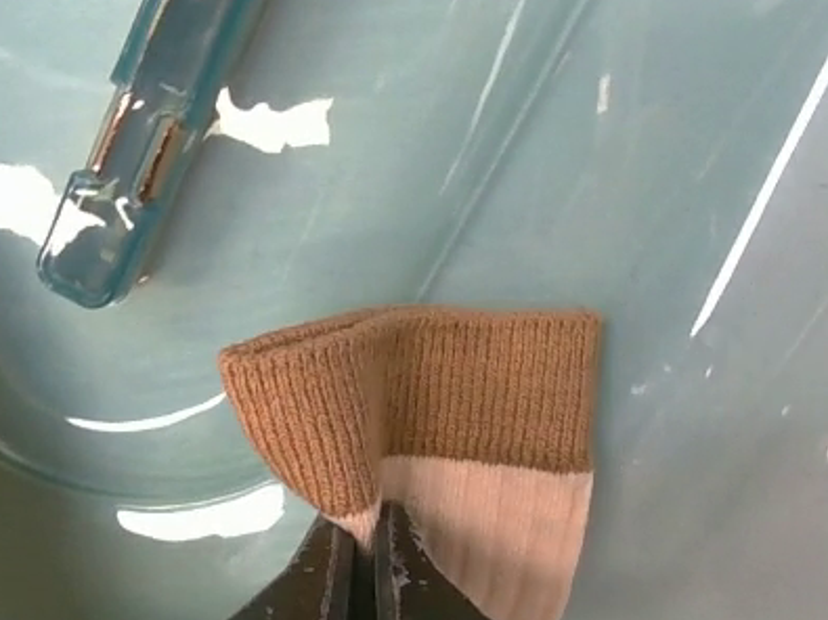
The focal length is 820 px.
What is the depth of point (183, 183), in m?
0.139
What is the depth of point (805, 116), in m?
0.127
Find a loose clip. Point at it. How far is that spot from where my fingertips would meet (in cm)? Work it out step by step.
Where the fingertips would meet: at (367, 522), depth ≈ 14.9 cm
Loose clip: at (166, 101), depth ≈ 12.3 cm
Forward = object depth - fingertip depth = 12.3 - 14.9 = -2.6 cm
Right of the fingertips ≈ -3.0 cm
Down from the fingertips ≈ -6.7 cm
Straight-line distance = √(forward² + right² + down²) = √((-2.6)² + (-3.0)² + (-6.7)²) = 7.8 cm
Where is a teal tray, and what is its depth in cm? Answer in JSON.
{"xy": [724, 216], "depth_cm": 13.2}
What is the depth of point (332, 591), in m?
0.100
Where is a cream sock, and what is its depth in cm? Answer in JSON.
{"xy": [472, 394], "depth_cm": 13.6}
